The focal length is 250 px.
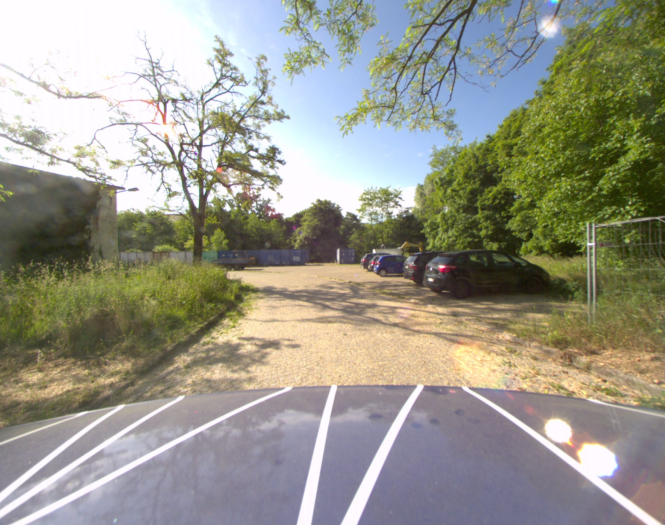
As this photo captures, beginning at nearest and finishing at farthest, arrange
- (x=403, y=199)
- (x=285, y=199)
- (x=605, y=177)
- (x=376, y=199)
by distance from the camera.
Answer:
(x=605, y=177) → (x=285, y=199) → (x=403, y=199) → (x=376, y=199)

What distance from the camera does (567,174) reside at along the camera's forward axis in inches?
441

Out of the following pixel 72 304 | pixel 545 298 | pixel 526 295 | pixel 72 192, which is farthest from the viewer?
pixel 72 192

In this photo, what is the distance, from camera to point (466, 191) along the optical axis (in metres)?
29.0

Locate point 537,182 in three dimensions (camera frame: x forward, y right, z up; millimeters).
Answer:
(13508, 10996, 4305)

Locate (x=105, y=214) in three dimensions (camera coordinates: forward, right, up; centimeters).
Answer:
(1428, -1263, 266)

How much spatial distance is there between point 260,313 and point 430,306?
543 centimetres

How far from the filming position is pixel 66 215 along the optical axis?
12.1 meters

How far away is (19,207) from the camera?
10.2 m

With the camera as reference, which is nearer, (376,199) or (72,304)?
(72,304)

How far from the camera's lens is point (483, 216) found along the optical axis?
84.7ft

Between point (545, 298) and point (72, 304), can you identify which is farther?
point (545, 298)

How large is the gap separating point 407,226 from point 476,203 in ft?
69.4

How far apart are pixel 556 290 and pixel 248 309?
1012 centimetres

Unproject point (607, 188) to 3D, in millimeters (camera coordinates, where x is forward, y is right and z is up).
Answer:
(9757, 10666, 2882)

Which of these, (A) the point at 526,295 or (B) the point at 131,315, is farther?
(A) the point at 526,295

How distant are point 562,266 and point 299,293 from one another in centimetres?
1075

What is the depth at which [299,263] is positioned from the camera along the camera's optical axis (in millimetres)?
40094

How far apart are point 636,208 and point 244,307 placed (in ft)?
54.8

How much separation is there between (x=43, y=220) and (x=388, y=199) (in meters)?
52.7

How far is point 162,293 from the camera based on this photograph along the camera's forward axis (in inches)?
238

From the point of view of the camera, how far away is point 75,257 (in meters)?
12.6

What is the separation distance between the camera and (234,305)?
8877 mm
